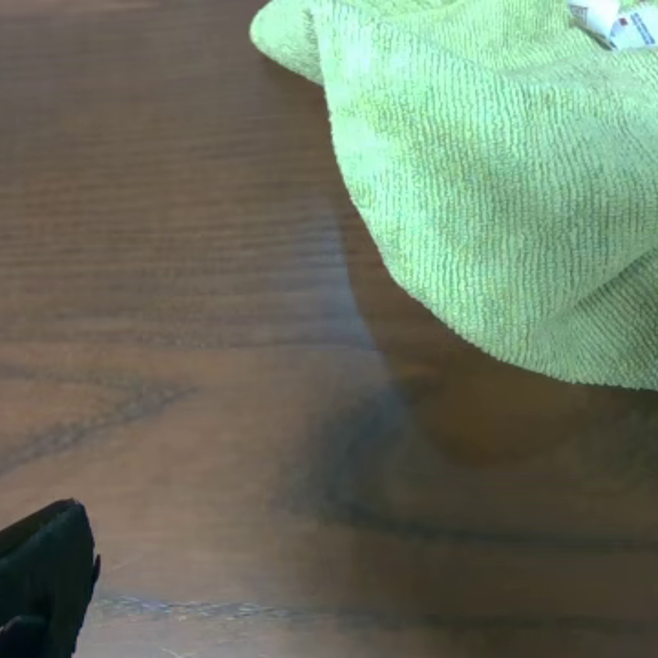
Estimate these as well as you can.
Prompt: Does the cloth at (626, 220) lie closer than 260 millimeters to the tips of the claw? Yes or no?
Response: yes

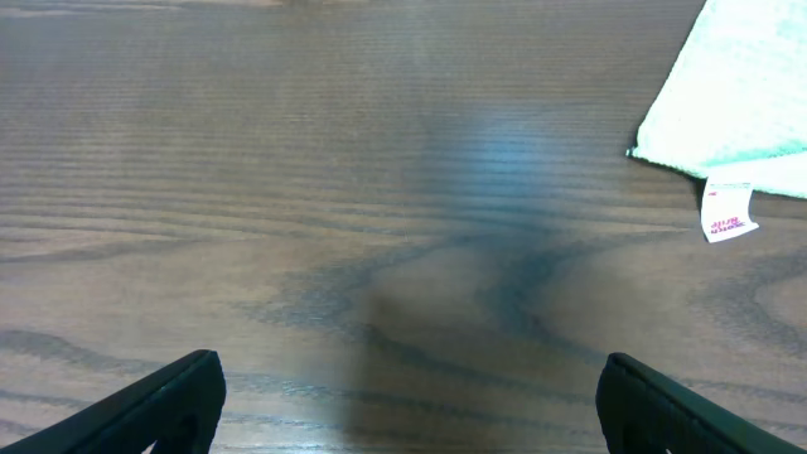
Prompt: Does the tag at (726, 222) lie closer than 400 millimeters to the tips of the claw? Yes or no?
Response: yes

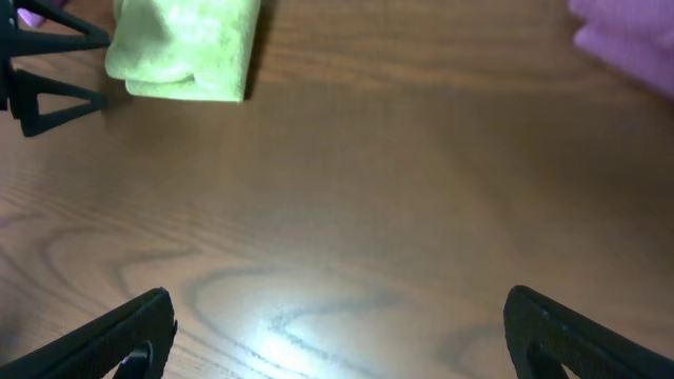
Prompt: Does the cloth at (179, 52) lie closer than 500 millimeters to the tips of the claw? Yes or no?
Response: yes

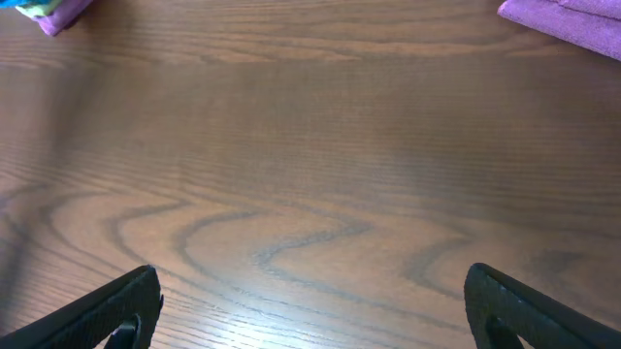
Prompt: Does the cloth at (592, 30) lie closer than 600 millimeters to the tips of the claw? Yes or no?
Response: yes

